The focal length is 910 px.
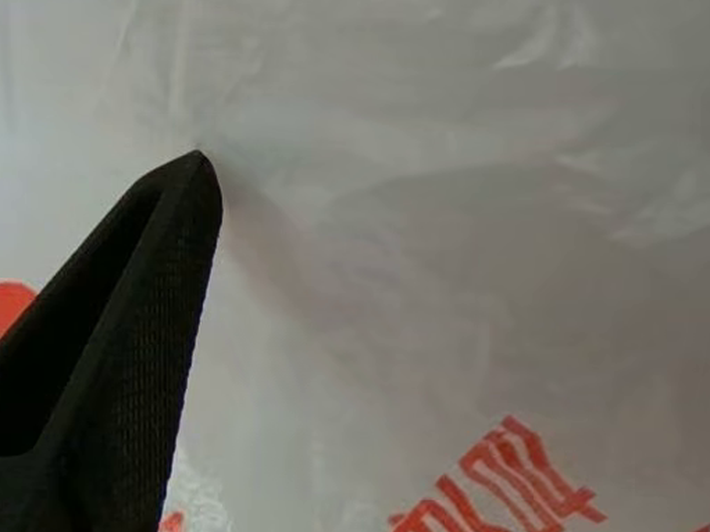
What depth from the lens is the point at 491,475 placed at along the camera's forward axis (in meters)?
0.15

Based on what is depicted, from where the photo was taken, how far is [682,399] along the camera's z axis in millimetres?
134

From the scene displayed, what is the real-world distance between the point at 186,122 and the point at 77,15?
0.03 metres

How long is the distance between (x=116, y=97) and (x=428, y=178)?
0.06 metres

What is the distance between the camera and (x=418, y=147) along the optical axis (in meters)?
0.14

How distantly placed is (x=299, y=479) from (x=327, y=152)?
58mm

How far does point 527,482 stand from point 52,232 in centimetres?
9.5

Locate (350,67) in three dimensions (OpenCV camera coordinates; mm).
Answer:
(0, -30, 137)

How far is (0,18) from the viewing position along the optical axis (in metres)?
0.16

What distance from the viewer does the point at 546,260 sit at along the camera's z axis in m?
0.14

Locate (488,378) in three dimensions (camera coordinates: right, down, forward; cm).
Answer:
(2.2, 1.8, 14.4)

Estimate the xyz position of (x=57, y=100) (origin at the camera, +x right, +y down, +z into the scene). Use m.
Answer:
(-0.051, -0.029, 0.165)

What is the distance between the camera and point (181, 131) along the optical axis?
156 mm

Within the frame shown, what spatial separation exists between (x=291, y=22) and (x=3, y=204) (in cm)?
6.9

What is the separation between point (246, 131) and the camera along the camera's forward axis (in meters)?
0.15

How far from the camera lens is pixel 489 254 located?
13.6 centimetres

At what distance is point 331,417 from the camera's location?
15.7cm
